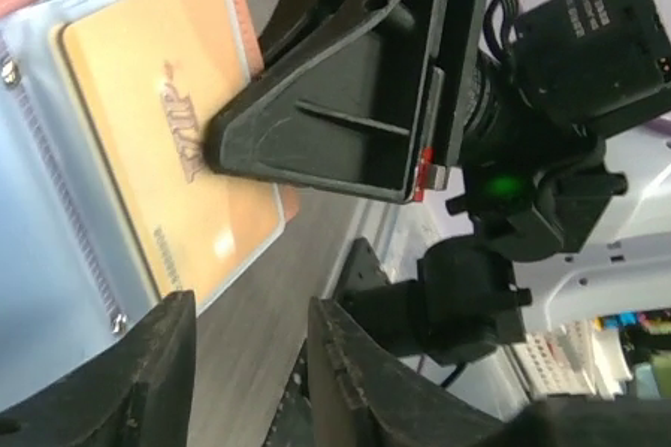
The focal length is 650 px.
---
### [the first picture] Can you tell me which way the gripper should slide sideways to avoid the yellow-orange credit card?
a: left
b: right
b

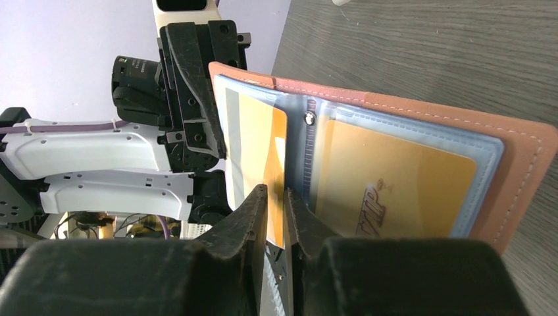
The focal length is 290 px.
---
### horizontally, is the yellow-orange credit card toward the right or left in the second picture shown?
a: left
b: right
b

